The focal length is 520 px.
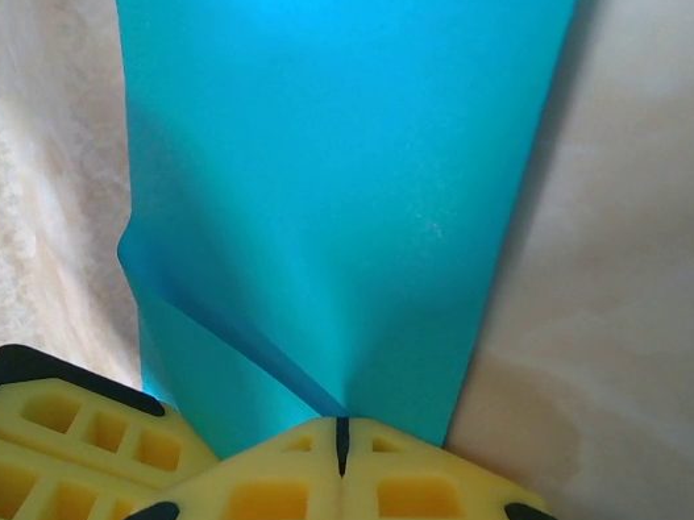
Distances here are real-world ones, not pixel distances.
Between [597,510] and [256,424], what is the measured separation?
0.071 m

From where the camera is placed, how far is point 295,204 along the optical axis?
8.6 cm

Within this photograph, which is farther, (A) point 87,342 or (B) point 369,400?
(A) point 87,342

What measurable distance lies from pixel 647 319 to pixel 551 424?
20 mm

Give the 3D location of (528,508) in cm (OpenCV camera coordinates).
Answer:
(2.2, 3.0, 6.3)

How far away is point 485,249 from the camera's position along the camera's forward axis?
0.066 metres

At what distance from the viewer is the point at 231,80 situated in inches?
3.54

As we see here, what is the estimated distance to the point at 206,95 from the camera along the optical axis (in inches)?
3.77

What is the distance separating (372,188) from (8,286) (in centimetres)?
25.4

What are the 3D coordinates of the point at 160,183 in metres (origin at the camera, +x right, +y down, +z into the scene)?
(-0.043, -0.018, 0.119)

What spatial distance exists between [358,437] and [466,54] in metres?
0.058

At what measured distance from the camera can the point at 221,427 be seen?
0.123 metres

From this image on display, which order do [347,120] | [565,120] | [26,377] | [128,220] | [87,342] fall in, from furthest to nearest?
[87,342], [128,220], [26,377], [347,120], [565,120]

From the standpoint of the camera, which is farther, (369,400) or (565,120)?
(369,400)

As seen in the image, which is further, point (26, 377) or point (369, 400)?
point (26, 377)

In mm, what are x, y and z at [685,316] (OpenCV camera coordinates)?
(35, 6, 53)

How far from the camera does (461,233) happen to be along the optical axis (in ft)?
0.223

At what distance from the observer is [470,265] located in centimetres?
6.8

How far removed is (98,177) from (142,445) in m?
0.075

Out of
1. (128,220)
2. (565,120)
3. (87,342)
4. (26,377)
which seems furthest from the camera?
(87,342)

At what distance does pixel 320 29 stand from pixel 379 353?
0.166ft

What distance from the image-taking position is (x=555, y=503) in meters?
0.071

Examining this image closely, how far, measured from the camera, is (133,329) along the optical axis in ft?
0.518
